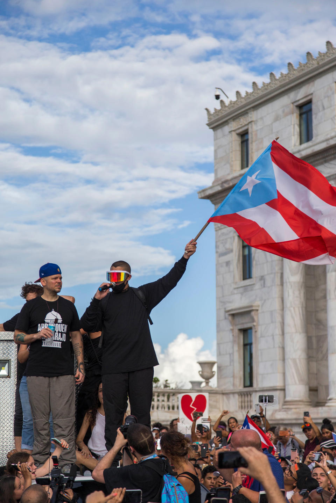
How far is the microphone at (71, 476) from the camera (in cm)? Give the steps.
Edges: (75, 464), (68, 488)
Real size parallel to the image plane ≈ 17.5 cm
Size in the image = √((75 − 68)² + (488 − 464)²) = 25 px
Focal length ≈ 710 px
Distance from the camera = focal length × real size ÷ size in the image = 710 × 17.5 ÷ 25 = 497.0 cm
